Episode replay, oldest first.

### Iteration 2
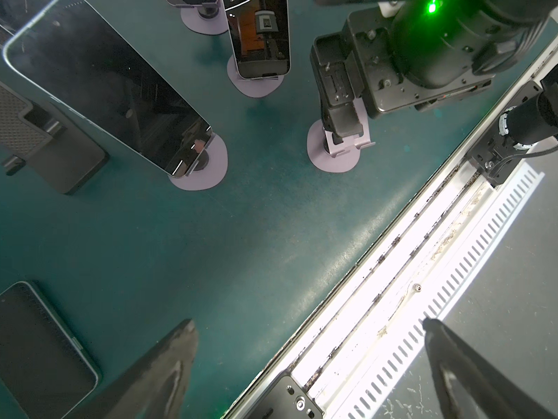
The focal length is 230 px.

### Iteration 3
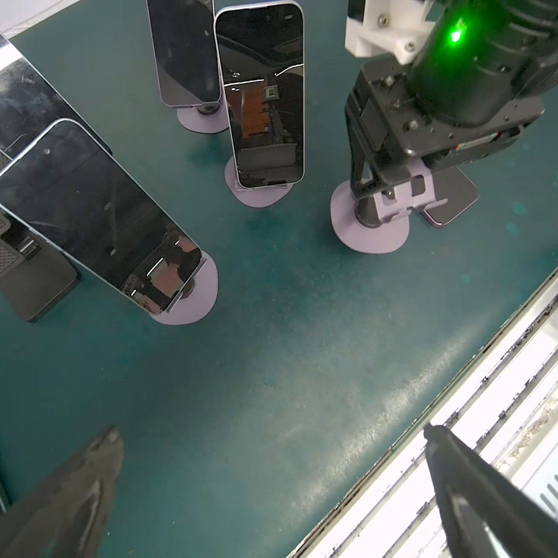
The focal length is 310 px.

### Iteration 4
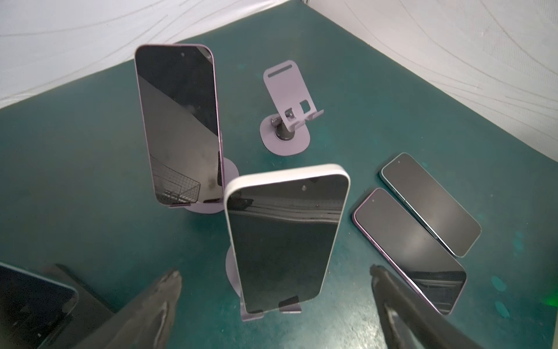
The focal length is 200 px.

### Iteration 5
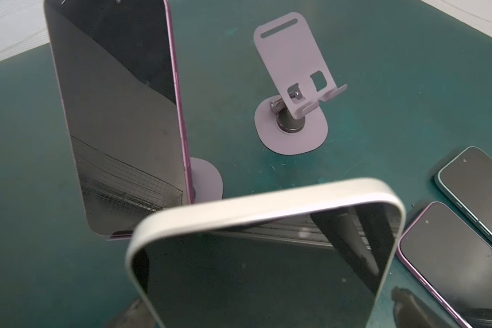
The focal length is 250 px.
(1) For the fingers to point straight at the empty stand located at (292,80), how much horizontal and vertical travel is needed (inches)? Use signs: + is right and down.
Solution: 1, -2
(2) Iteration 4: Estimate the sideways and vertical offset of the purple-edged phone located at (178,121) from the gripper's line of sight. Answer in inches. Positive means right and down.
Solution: -4, -2
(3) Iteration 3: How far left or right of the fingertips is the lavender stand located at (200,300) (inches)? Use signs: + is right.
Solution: -3
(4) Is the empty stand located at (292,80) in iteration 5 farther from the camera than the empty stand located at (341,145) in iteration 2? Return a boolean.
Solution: False
